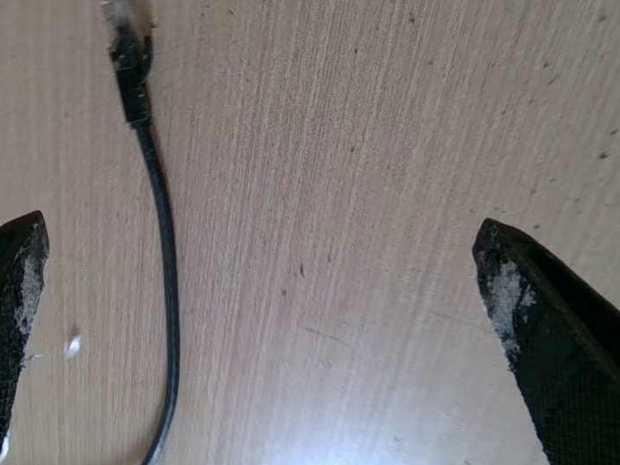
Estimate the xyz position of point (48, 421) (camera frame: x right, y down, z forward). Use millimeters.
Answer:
(-130, 95, 264)

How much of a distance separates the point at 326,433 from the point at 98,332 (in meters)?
0.115

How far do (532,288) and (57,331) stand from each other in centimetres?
20.5

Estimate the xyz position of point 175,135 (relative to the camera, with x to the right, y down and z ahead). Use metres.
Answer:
(-0.050, -0.036, 0.208)

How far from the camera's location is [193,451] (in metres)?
0.270

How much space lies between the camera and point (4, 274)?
0.092 metres

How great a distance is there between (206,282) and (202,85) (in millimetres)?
80

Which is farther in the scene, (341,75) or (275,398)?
(275,398)

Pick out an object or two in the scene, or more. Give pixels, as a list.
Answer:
- ethernet cable (166,286)

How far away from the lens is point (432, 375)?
250 millimetres

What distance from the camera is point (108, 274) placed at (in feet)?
0.758

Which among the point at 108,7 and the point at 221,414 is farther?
the point at 221,414

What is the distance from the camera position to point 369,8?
193 mm

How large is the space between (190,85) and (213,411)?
149 millimetres

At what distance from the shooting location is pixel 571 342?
10.0 cm

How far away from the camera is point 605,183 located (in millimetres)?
218

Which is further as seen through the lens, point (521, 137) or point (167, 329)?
point (167, 329)

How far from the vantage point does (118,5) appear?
18.5 centimetres
